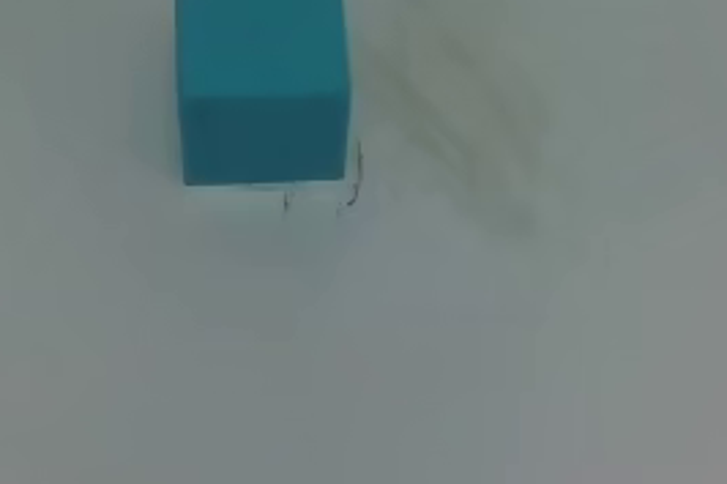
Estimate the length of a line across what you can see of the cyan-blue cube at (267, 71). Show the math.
True size ≈ 3.8 cm
Edges: (176, 71), (348, 71)
Apparent size = 348 - 176 = 172 px
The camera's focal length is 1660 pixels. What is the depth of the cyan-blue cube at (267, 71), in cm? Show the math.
Depth = focal length · true size / apparent size = 1660 · 3.8 / 172 = 36.7 cm
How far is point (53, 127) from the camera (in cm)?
40.4
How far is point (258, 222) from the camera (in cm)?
38.9
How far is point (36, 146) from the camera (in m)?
0.401
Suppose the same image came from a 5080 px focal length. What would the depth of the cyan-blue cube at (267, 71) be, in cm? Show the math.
Depth = focal length · true size / apparent size = 5080 · 3.8 / 172 = 112.2 cm
